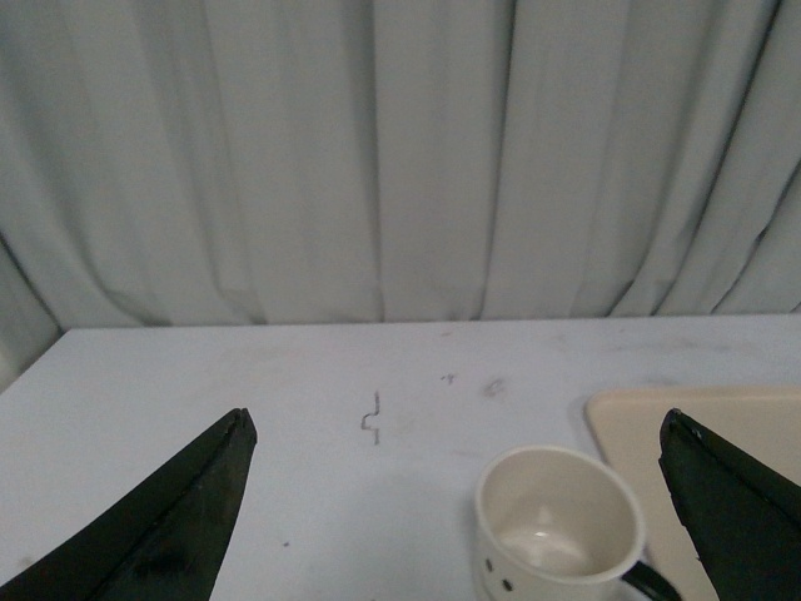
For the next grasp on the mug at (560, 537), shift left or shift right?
right

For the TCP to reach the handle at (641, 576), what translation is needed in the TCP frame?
right by 13 cm; down by 20 cm; forward by 9 cm

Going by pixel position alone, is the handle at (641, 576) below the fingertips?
yes

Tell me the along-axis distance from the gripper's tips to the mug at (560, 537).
15 cm

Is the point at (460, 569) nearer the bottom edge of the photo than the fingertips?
yes

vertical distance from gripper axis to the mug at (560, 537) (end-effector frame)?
down by 26 cm

